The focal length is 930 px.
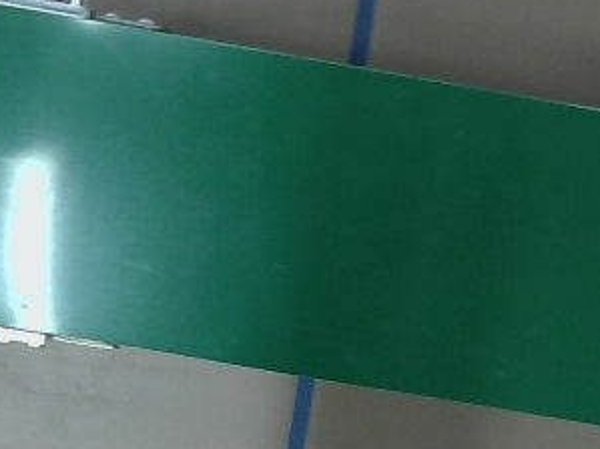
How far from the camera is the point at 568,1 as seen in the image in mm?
499

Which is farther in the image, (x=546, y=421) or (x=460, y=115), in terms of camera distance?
(x=546, y=421)

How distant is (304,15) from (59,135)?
14.9 cm

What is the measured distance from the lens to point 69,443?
0.520 meters

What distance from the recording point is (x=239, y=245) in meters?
0.440

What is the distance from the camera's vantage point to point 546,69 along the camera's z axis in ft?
1.652

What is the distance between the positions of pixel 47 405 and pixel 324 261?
7.52 inches

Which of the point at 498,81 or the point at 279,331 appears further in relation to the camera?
the point at 498,81

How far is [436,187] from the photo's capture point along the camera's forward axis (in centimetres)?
44.0

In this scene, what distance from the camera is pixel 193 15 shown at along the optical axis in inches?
19.44

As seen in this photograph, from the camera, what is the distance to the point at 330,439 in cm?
52.4

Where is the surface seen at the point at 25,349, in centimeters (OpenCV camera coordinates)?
(-15.4, 7.0, 51.3)

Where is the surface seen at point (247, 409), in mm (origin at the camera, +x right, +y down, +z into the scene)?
(-30, 105, 521)

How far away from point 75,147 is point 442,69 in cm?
19.9

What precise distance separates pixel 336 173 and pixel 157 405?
0.179 metres

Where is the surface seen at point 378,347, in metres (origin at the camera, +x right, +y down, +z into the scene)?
(0.038, 0.060, 0.448)

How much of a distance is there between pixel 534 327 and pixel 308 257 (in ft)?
0.376

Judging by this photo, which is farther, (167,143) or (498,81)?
(498,81)

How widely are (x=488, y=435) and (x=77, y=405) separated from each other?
0.234 metres

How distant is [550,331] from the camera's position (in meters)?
0.450

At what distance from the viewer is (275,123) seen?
43.4 centimetres
